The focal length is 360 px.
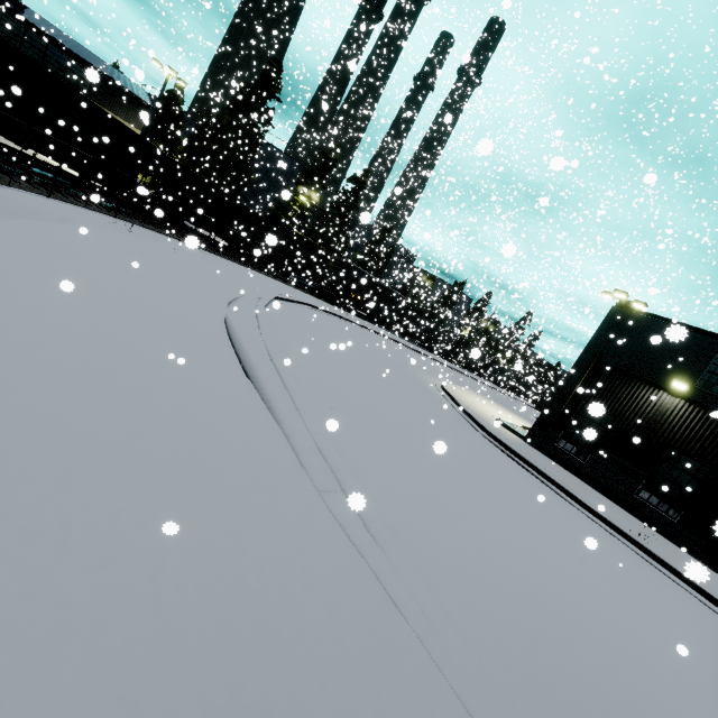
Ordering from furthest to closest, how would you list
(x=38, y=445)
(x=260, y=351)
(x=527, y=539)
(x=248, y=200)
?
1. (x=248, y=200)
2. (x=260, y=351)
3. (x=527, y=539)
4. (x=38, y=445)

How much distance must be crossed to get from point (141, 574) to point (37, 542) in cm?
66

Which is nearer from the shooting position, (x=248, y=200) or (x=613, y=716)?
(x=613, y=716)

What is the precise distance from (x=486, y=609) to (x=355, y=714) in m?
2.82

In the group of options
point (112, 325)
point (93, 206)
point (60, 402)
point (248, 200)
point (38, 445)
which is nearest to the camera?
point (38, 445)

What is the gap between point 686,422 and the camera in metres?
14.3

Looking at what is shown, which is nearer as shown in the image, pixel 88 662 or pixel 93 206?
pixel 88 662

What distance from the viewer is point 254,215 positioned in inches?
1310

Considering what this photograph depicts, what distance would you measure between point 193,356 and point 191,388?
1.36 m

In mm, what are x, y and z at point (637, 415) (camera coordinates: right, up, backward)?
(11970, -2433, -15414)

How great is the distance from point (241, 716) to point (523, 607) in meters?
4.42

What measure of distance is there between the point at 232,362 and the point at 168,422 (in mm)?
2977

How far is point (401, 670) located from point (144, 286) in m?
9.13

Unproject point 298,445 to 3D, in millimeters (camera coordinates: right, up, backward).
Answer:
(-871, -1262, -5211)

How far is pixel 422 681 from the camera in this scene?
2.79m

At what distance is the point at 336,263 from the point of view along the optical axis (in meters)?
39.8

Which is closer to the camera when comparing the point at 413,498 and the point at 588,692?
the point at 588,692

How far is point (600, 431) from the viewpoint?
16.3 m

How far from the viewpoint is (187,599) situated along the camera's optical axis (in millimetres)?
2445

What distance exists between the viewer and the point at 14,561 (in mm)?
2133

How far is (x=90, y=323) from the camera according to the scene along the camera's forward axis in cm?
544

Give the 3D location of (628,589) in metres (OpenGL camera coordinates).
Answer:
(5.77, -4.93, -7.68)

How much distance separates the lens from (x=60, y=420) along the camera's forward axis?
3.33m
